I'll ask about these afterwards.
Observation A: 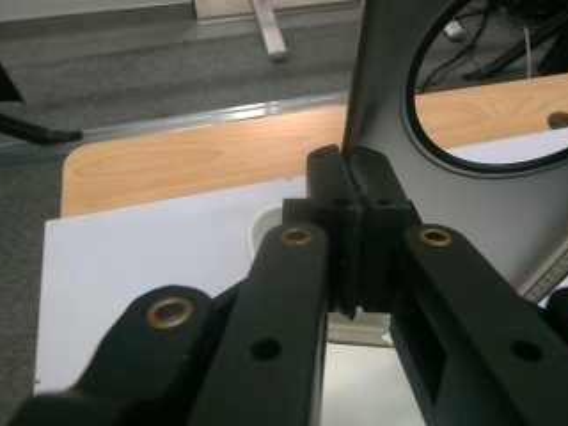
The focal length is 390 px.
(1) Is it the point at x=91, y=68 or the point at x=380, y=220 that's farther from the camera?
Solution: the point at x=91, y=68
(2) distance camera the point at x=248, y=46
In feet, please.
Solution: approx. 4.9 ft
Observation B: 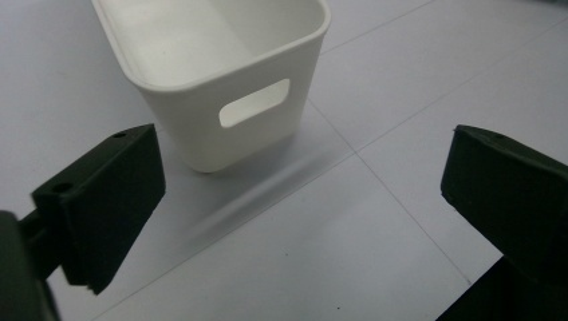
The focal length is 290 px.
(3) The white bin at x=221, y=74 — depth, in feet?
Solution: approx. 0.4 ft
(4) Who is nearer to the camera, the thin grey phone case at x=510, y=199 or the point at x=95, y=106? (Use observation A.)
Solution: the thin grey phone case at x=510, y=199
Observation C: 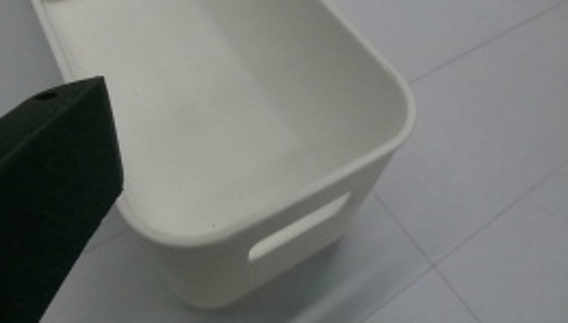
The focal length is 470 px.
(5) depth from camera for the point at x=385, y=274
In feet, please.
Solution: approx. 0.7 ft
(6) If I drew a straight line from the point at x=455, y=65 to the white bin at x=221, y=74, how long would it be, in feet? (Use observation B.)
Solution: approx. 0.8 ft
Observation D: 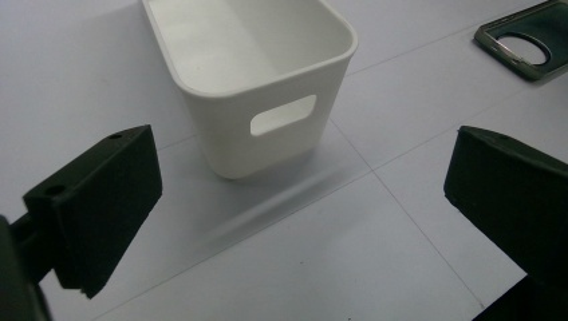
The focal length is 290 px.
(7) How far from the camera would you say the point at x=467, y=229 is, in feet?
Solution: approx. 0.7 ft
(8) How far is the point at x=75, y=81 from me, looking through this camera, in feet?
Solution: approx. 0.8 ft
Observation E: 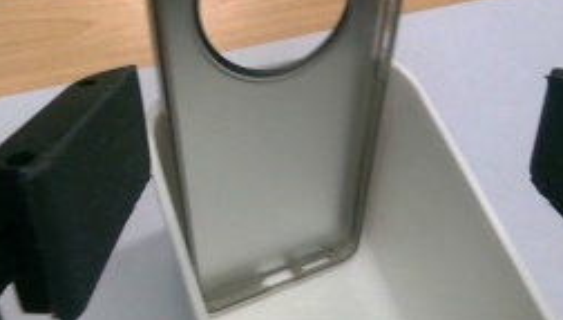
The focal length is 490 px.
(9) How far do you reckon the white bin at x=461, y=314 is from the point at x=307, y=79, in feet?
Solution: approx. 0.3 ft
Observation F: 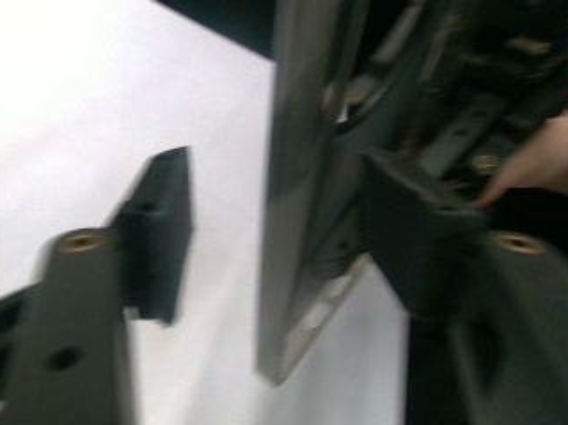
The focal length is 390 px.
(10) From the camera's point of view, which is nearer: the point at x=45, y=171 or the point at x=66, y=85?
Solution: the point at x=45, y=171
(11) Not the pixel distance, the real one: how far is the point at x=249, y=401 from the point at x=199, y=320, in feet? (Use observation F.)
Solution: approx. 0.2 ft
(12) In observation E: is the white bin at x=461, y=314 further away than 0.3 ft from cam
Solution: yes
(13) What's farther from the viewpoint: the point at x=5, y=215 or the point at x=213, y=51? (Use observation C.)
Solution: the point at x=213, y=51
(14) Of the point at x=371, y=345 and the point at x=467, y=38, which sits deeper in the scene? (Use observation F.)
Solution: the point at x=371, y=345
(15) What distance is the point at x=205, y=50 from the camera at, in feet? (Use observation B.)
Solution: approx. 0.8 ft
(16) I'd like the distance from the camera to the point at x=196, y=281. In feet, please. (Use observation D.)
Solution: approx. 0.6 ft
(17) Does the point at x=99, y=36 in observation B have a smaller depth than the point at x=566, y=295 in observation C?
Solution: no
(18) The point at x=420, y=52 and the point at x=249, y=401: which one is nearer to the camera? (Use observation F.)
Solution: the point at x=420, y=52
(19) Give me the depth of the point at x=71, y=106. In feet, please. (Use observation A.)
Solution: approx. 4.3 ft
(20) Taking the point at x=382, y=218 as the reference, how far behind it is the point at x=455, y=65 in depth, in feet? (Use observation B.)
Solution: approx. 0.2 ft
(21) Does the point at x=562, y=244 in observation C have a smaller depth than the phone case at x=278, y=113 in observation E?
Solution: no
